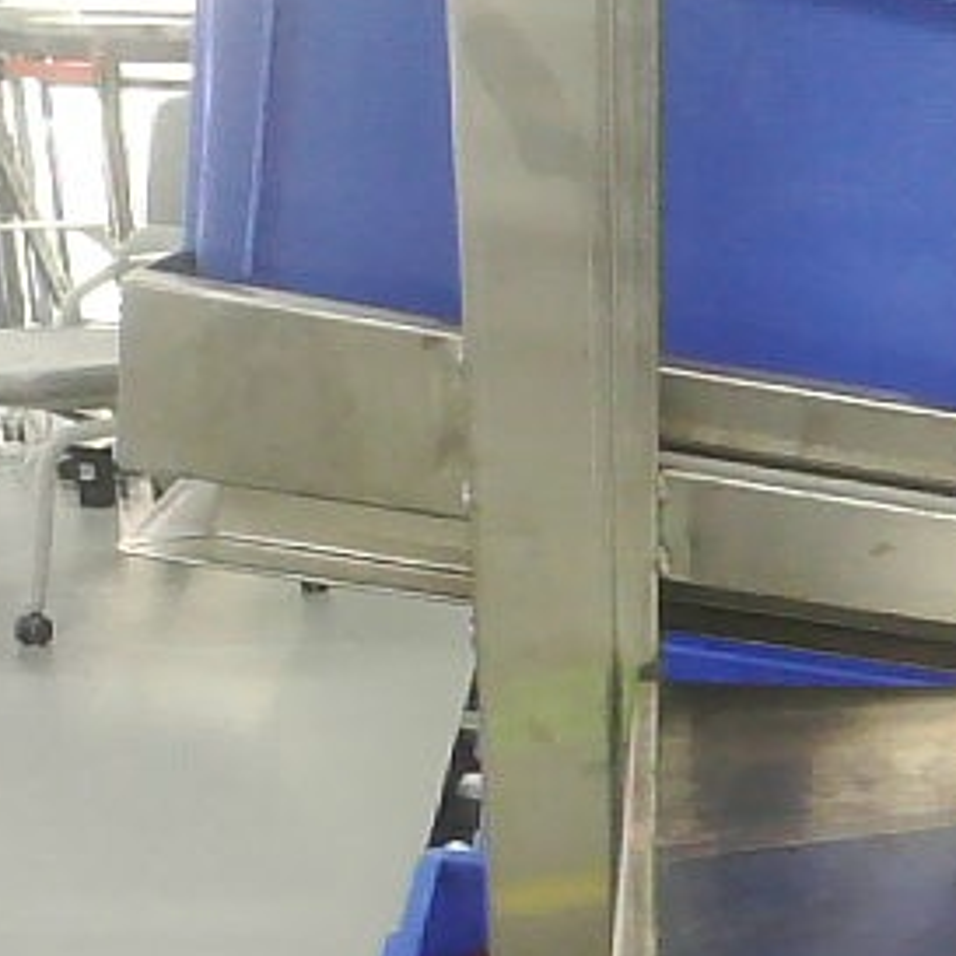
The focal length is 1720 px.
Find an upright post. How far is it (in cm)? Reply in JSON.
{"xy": [558, 485], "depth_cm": 58.1}
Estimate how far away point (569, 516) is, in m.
0.585
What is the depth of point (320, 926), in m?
1.883
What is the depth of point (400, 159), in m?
0.638
